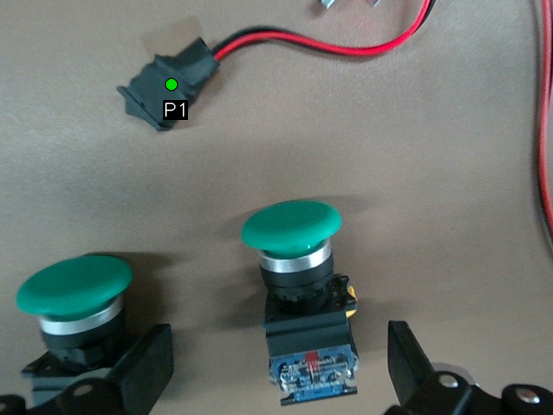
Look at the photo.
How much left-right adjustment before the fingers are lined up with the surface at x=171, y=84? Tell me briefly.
Around 1.5 inches to the left.

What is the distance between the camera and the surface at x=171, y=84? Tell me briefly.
Roughly 5.3 inches.

